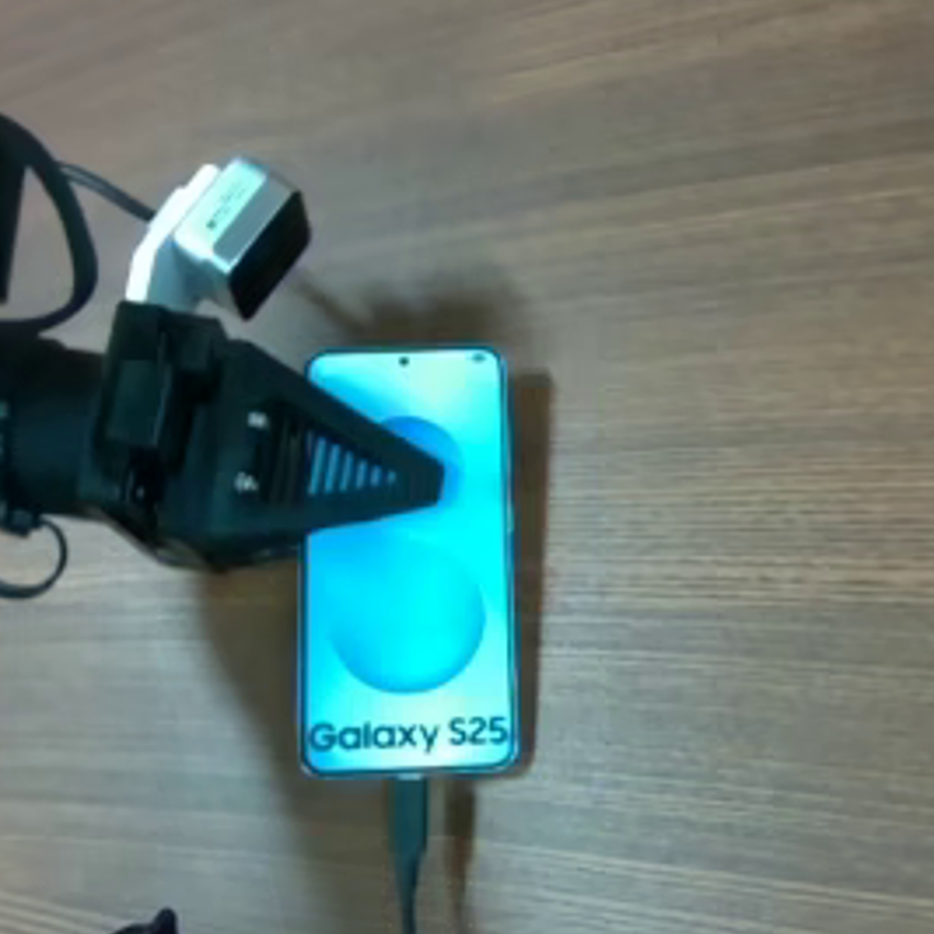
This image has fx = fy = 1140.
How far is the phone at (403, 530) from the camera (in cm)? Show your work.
Actual size ≈ 14.3 cm
Endpoints: (398, 353), (410, 772)
Size in pixels = √((410 - 398)² + (772 - 353)²) = 419 px
Depth = focal length · actual size / size in pixels = 1140 · 14.3 / 419 = 38.9 cm
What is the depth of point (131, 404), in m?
0.33
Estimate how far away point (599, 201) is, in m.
0.42
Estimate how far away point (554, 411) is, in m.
0.40
